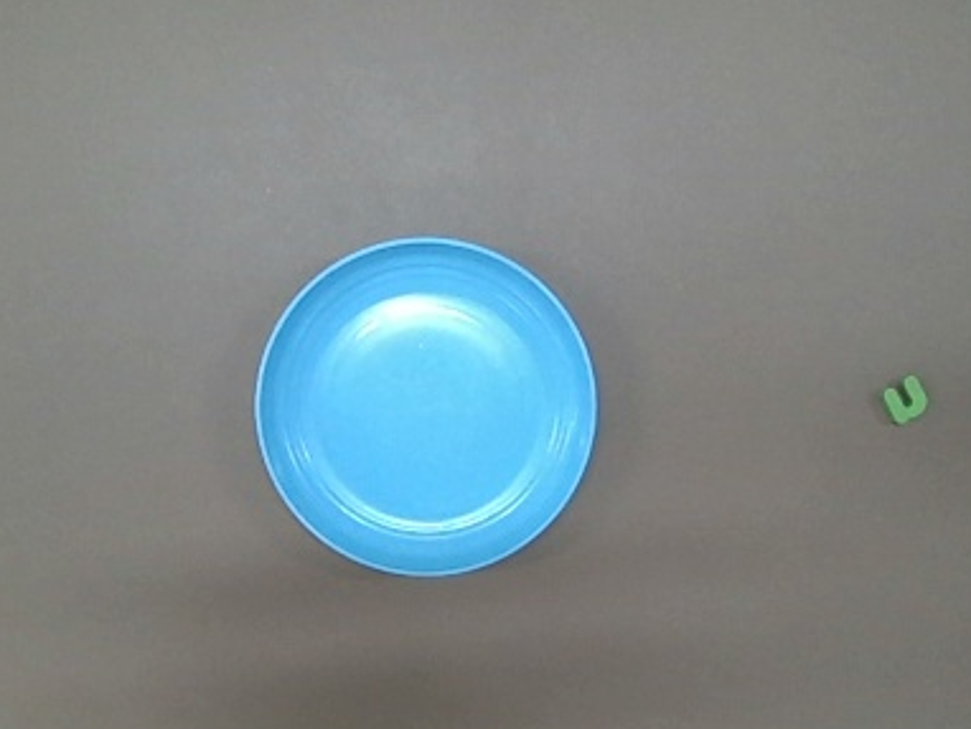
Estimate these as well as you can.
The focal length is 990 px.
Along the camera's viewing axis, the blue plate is 23.2 inches out.
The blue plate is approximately 7.7 inches in width.
